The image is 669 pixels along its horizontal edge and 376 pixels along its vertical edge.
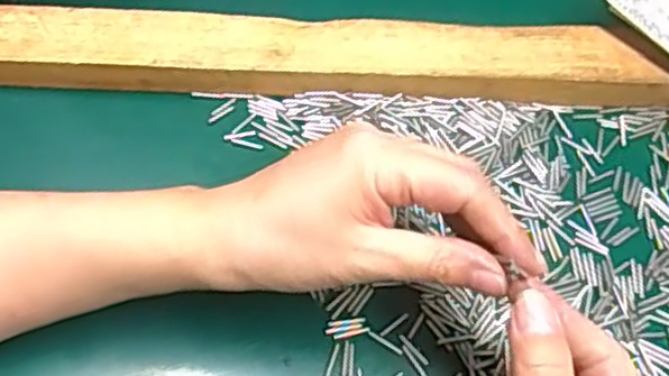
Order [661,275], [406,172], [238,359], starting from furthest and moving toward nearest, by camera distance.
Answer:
[661,275], [238,359], [406,172]

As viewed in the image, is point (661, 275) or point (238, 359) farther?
point (661, 275)

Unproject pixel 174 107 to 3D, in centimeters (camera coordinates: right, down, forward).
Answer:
(-8.9, -4.5, 42.0)

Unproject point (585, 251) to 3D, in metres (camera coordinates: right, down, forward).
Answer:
(0.123, 0.030, 0.404)

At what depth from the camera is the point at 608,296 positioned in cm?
39.2

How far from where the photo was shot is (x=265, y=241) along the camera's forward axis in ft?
0.982

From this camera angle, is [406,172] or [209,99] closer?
[406,172]

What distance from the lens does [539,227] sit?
0.407 m

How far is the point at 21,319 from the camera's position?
0.320m

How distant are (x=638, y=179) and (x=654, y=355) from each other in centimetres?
9.5

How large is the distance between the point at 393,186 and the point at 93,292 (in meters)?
0.130

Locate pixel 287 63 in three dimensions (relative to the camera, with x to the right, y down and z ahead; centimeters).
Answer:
(-2.6, -6.8, 41.8)

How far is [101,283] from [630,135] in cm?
29.5

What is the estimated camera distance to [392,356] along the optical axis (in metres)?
0.368

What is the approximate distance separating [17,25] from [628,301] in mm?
346

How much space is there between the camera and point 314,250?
11.76 inches

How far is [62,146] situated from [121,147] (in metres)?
0.032

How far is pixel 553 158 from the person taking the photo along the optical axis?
0.427 m

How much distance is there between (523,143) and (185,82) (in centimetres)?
18.7

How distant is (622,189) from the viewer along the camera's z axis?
0.425 metres

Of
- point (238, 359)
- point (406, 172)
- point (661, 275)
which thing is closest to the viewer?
point (406, 172)

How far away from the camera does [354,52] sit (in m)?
0.426
